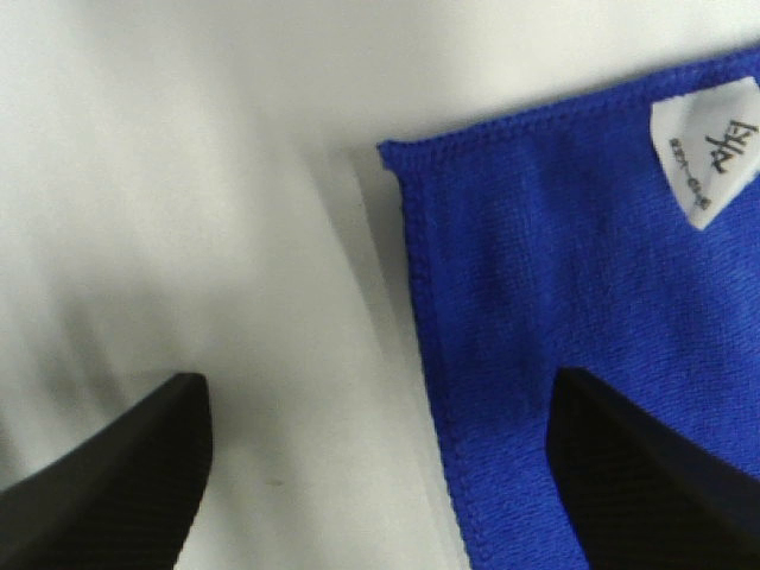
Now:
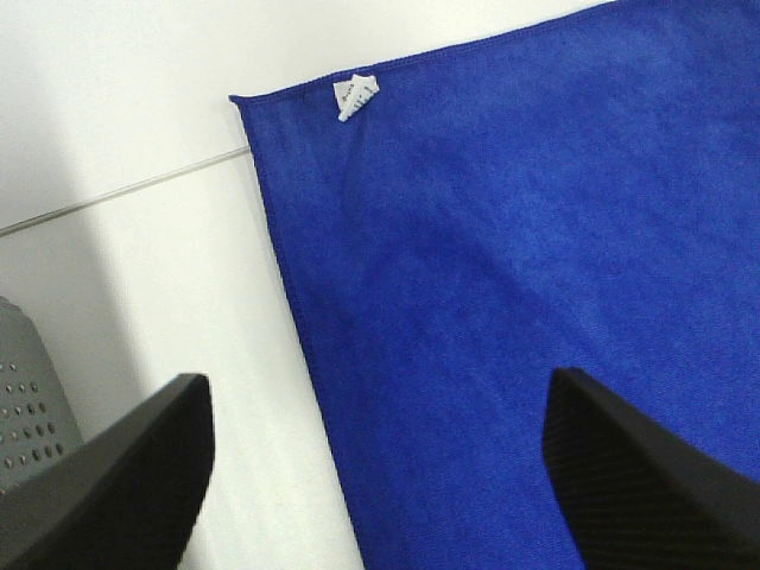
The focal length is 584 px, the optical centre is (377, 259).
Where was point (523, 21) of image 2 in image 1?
out of view
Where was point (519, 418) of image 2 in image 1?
out of view
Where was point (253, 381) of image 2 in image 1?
[223, 206]
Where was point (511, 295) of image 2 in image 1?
out of view
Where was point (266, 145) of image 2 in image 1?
out of view
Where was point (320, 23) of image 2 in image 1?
out of view
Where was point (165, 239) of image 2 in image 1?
out of view
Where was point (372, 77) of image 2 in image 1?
out of view
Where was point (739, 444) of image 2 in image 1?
out of view
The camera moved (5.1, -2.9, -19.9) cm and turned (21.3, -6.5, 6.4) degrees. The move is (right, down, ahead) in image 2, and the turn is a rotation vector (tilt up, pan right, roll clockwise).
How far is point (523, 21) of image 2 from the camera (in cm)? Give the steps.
Same point in image 1: out of view, so can't triangulate
Depth by eye ≈ 35.6 cm
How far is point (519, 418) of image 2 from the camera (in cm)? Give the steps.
Same point in image 1: out of view, so can't triangulate
Depth by eye ≈ 31.9 cm
